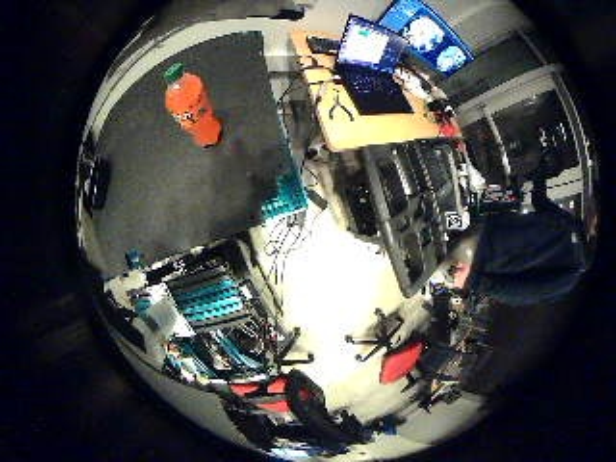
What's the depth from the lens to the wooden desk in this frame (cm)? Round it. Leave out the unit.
53
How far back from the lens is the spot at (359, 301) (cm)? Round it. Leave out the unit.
131
